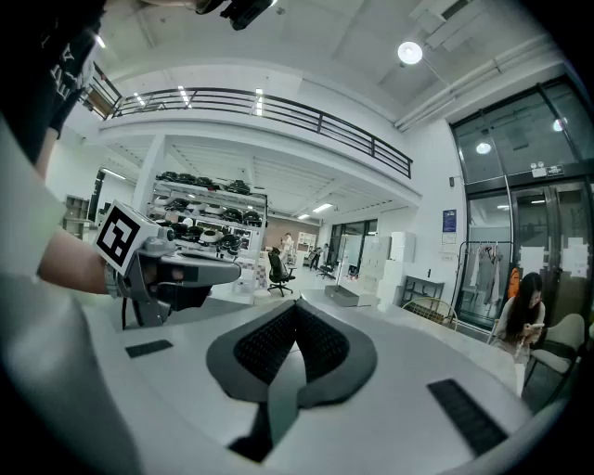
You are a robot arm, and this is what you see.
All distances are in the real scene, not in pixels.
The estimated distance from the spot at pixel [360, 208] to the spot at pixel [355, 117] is 286 cm.
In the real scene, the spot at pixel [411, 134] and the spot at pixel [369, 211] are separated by 272 cm, point to point.
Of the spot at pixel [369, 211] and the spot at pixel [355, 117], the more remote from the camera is the spot at pixel [369, 211].
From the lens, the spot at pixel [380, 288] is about 291 cm away.
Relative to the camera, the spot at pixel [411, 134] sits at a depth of 281 cm.
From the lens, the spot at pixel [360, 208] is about 464 cm away.
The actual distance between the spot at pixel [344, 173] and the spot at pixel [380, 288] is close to 267 cm.
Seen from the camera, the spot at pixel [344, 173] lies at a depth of 222 cm.
